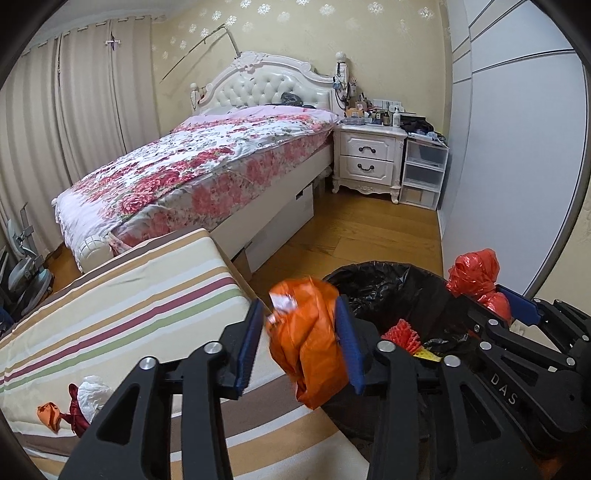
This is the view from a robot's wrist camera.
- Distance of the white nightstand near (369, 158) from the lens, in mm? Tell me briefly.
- Around 1486 mm.
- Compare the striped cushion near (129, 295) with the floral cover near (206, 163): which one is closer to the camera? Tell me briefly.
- The striped cushion is in front.
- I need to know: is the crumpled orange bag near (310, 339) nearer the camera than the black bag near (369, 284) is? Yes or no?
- yes
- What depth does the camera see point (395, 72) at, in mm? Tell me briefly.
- Somewhere near 1323 mm.
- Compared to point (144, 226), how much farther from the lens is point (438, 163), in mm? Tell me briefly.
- I'd say 840 mm.
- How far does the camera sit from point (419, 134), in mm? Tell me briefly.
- The depth is 1250 mm.
